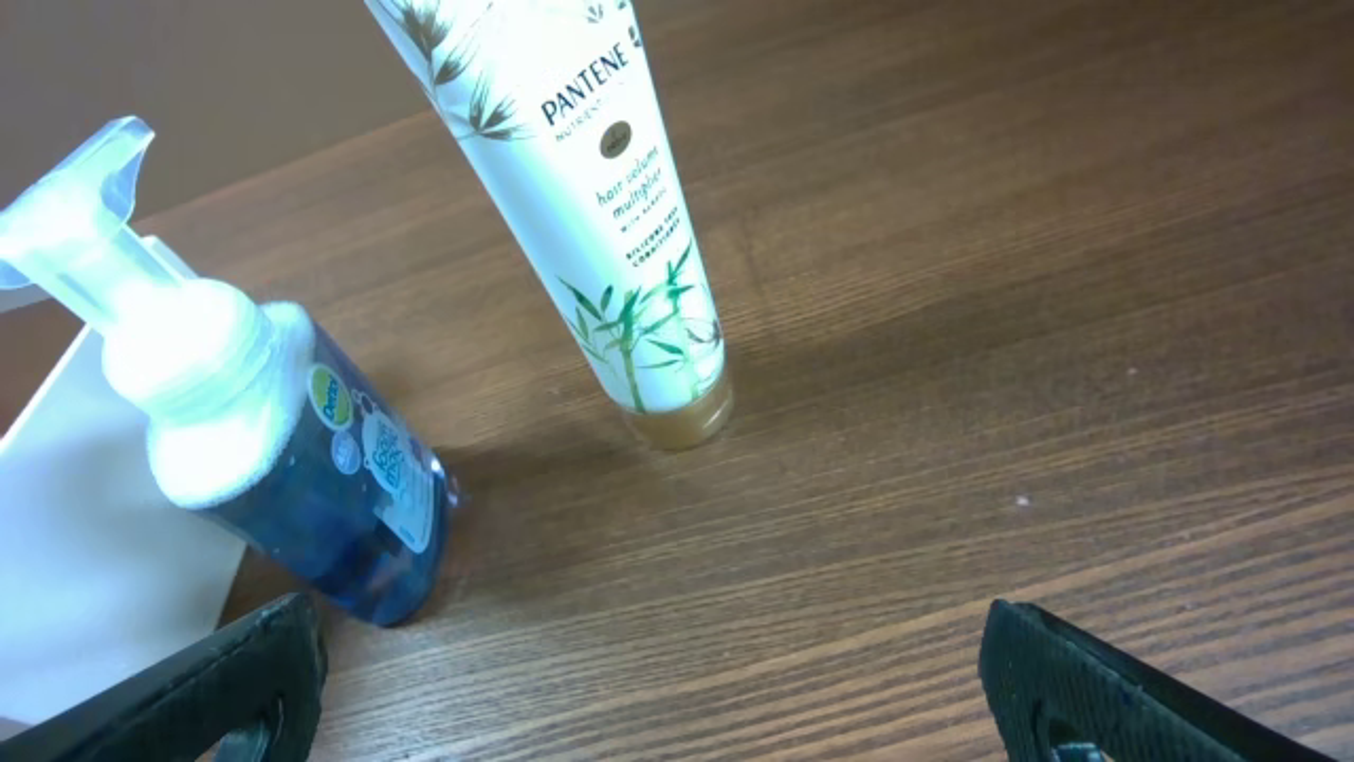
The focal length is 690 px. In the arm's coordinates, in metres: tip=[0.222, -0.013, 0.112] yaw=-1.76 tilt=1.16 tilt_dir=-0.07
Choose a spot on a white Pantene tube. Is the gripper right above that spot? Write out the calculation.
White Pantene tube: pixel (529, 66)
Where the gripper would land: below the image
Offset right in the image ≈ -0.025 m
Offset up in the image ≈ 0.116 m
Image right, in the arm's axes = (cos(yaw), sin(yaw)) = (cos(-1.76), sin(-1.76)) = (-0.188, -0.982)
Image up, in the arm's axes = (-sin(yaw), cos(yaw)) = (0.982, -0.188)
Move = offset right × image right + offset up × image up = -0.025 × (-0.188, -0.982) + 0.116 × (0.982, -0.188) = (0.119, 0.003) m
Goal = tip + move = (0.222, -0.013) + (0.119, 0.003) = (0.341, -0.010) m
Length of the move = √(0.119² + 0.003²) = 0.119 m
Lined up (within 0.02 m)? 0.119 ≥ 0.02, so no
